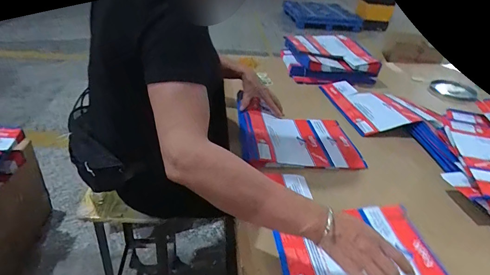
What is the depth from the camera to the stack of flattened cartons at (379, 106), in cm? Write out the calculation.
Edge pixels: (321, 85), (437, 121)
True span across the line of sight: about 41.1 cm
Span in the image = sqrt((437 - 321)^2 + (121 - 85)^2) = 121 px
Focal length: about 330 px
Depth = focal length * true span / span in the image = 330 * 41.1 / 121 = 112.1 cm
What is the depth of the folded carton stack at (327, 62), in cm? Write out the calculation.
Edge pixels: (294, 57), (379, 61)
True span across the line of sight: about 36.0 cm
Span in the image = sqrt((379 - 294)^2 + (61 - 57)^2) = 85 px
Depth = focal length * true span / span in the image = 330 * 36.0 / 85 = 139.8 cm
